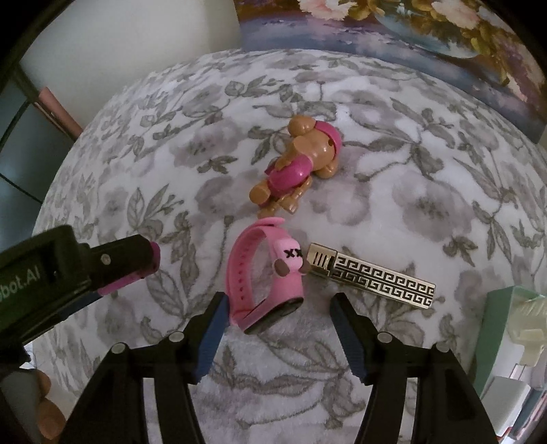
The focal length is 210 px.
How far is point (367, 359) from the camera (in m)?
0.065
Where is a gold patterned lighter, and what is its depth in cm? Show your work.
Position in the image: (372, 276)
Edge pixels: (365, 290), (374, 264)
Size in pixels = √((374 - 365)² + (290 - 264)²) = 28 px
True size ≈ 1.5 cm
Depth = focal length × true size / size in pixels = 210 × 1.5 / 28 = 11.2 cm
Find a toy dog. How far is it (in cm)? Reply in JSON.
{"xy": [297, 167], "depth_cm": 12.1}
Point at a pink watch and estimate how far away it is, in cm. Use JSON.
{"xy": [265, 273], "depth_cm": 13.8}
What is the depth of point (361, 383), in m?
0.103
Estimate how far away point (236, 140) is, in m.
0.180
